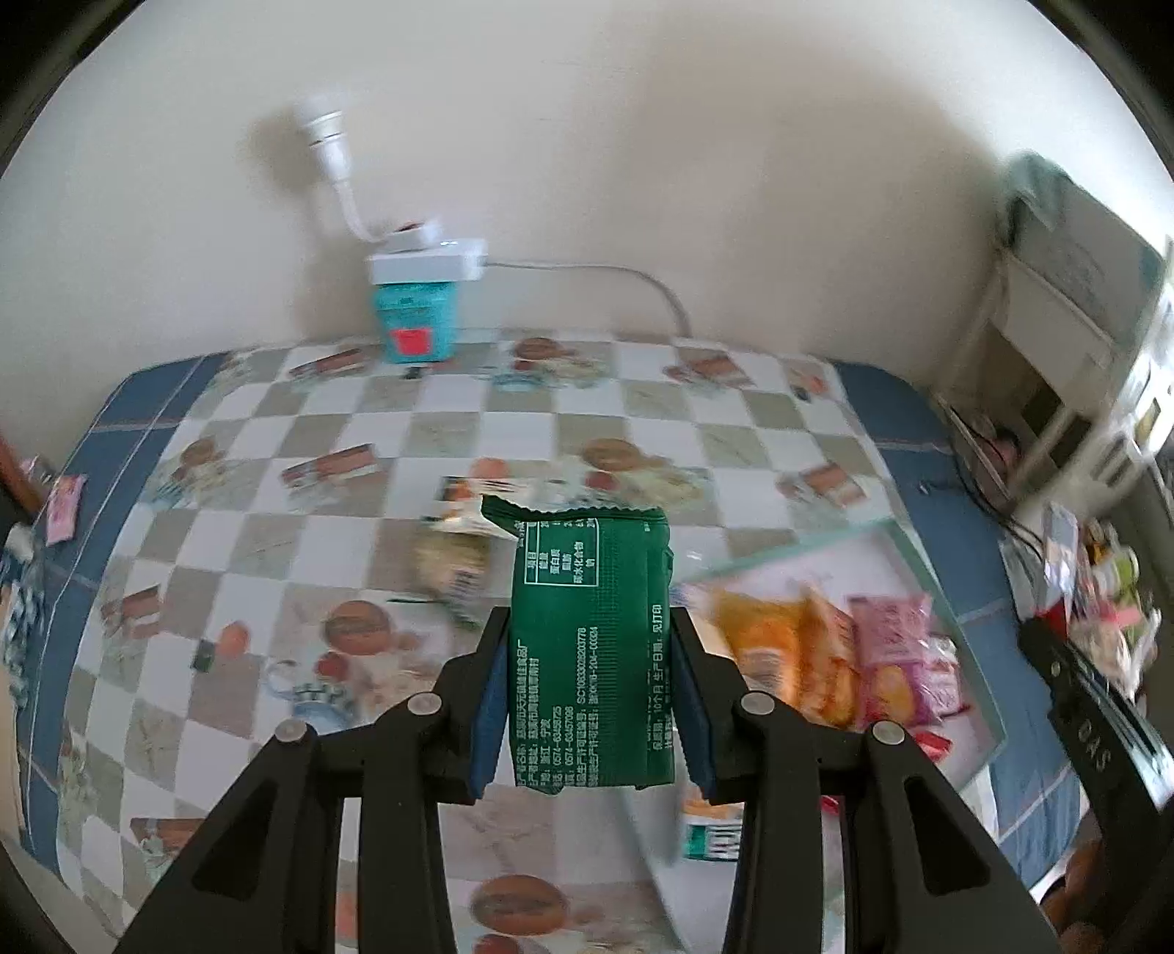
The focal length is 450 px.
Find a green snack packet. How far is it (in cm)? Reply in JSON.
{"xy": [588, 617], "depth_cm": 10.3}
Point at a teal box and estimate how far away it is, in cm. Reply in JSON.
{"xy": [417, 316], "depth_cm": 39.5}
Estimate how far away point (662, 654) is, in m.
0.100
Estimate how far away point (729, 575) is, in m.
0.294
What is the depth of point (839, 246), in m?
0.412
